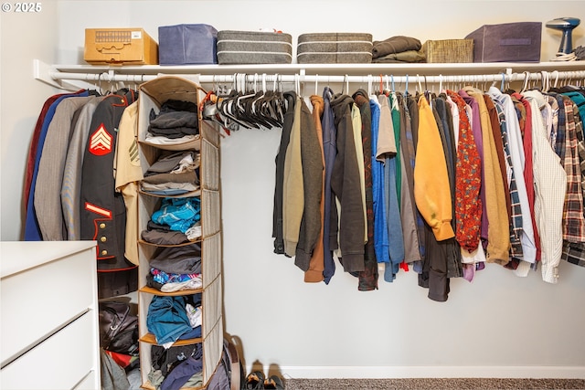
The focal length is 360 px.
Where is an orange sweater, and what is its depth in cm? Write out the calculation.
Location: (432, 176)
Edge pixels: (421, 96), (440, 240)
Size in the image = sqrt((440 - 421)^2 + (240 - 96)^2) = 145 px
Actual size: about 53.9 cm
Depth = focal length * actual size / size in the image = 360 * 53.9 / 145 = 133.8 cm
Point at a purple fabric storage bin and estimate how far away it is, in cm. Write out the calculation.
Location: (507, 42)
Edge pixels: (466, 38), (539, 40)
Size in the image = sqrt((539 - 466)^2 + (40 - 38)^2) = 73 px
Actual size: about 31.8 cm
Depth = focal length * actual size / size in the image = 360 * 31.8 / 73 = 156.8 cm
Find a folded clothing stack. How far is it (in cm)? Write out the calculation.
Location: (173, 173)
Edge pixels: (141, 188), (199, 163)
Size in the image = sqrt((199 - 141)^2 + (188 - 163)^2) = 63 px
Actual size: about 26.7 cm
Depth = focal length * actual size / size in the image = 360 * 26.7 / 63 = 152.6 cm
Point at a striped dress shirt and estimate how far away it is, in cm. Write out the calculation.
Location: (547, 191)
Edge pixels: (536, 90), (556, 282)
Size in the image = sqrt((556 - 536)^2 + (282 - 90)^2) = 193 px
Actual size: about 73.0 cm
Depth = focal length * actual size / size in the image = 360 * 73.0 / 193 = 136.2 cm
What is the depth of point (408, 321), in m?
1.871
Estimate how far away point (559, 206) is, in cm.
133.8
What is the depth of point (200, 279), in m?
1.526
